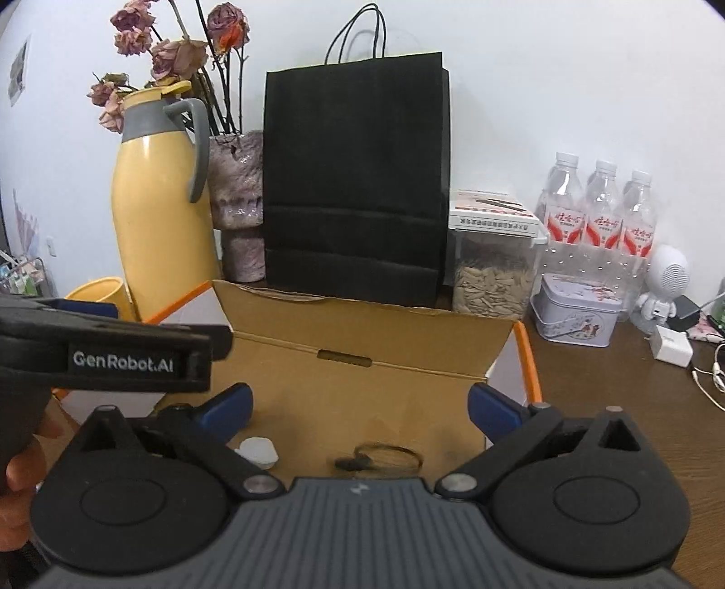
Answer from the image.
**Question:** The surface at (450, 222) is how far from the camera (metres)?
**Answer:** That's 0.331 meters.

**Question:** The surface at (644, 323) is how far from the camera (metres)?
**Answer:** That's 0.375 meters.

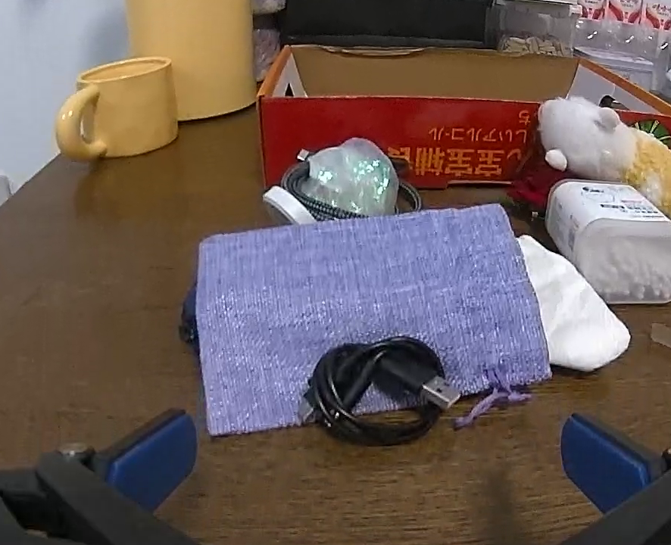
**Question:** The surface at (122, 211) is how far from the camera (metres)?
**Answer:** That's 0.393 meters.

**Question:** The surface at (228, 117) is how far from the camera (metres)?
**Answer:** That's 0.575 meters.

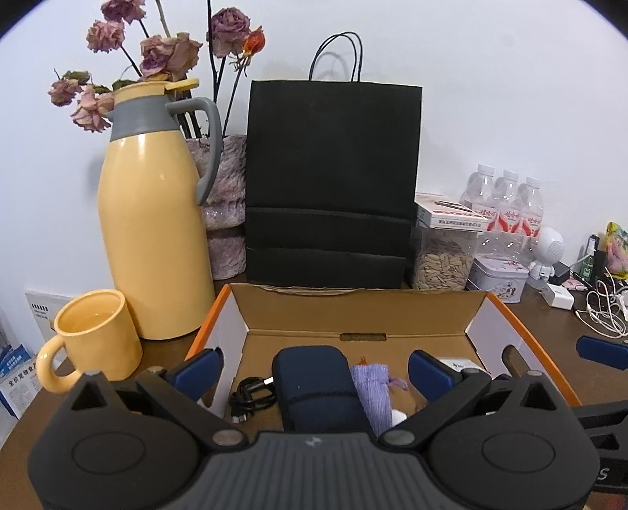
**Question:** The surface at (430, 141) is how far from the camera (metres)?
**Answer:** That's 0.457 meters.

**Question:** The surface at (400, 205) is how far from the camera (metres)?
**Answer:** That's 0.401 meters.

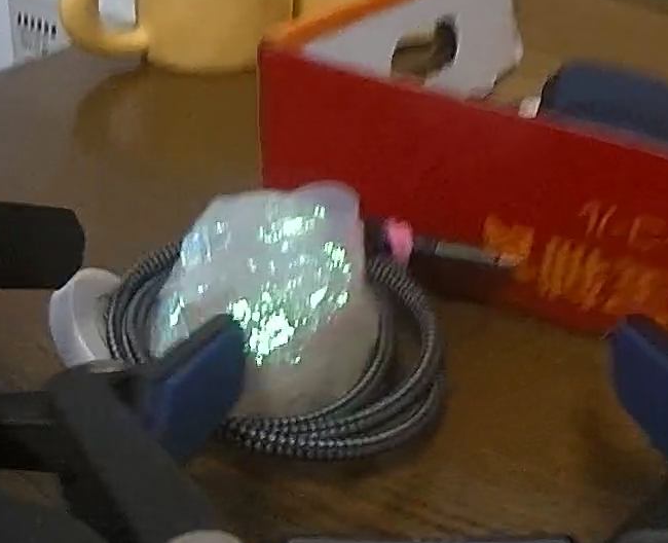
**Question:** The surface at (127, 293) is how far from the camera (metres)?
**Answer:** That's 0.192 meters.

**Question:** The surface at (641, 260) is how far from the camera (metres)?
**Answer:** That's 0.207 meters.

